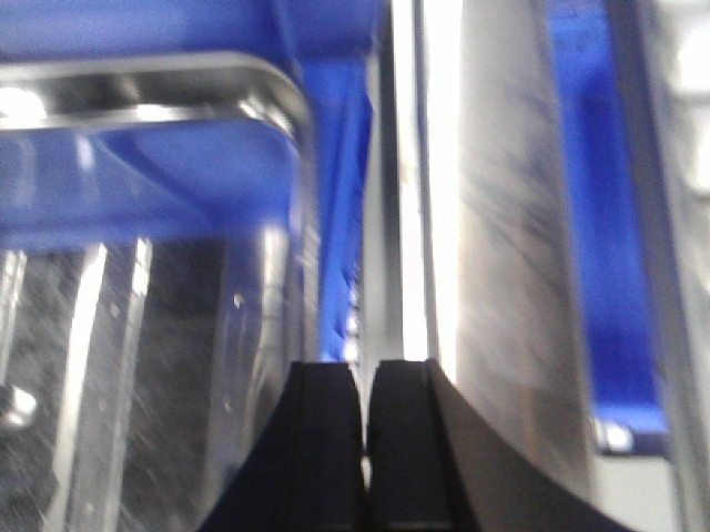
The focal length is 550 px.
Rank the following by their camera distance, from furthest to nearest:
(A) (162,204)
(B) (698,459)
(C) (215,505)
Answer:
1. (A) (162,204)
2. (B) (698,459)
3. (C) (215,505)

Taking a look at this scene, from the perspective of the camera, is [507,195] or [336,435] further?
[507,195]

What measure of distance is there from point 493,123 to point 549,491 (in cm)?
13.7

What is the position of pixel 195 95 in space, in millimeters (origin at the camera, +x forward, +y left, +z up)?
(234, 67, 65)

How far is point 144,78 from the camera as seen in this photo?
234 millimetres

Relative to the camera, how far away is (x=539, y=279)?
0.175 m

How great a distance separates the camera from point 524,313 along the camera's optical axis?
17.5 cm

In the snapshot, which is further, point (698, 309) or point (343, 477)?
point (698, 309)

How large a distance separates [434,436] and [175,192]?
0.208 meters

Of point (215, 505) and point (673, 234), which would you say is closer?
point (215, 505)

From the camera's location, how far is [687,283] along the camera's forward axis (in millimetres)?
186

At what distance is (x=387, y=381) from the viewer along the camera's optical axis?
0.103m

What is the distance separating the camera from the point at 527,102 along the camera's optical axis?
18.6 cm

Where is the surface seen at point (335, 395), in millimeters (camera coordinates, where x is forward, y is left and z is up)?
(98, 3, -26)

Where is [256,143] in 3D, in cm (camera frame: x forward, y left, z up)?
(24.2, 4.3, 4.6)

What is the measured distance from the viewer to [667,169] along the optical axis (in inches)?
7.74

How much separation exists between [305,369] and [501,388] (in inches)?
3.67

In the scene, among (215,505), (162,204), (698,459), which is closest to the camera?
(215,505)

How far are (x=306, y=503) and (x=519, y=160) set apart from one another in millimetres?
139

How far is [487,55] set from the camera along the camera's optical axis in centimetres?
19.2

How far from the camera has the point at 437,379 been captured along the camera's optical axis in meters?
0.102

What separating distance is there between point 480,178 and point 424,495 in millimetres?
123

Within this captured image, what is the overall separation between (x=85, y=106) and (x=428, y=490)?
22.5 cm
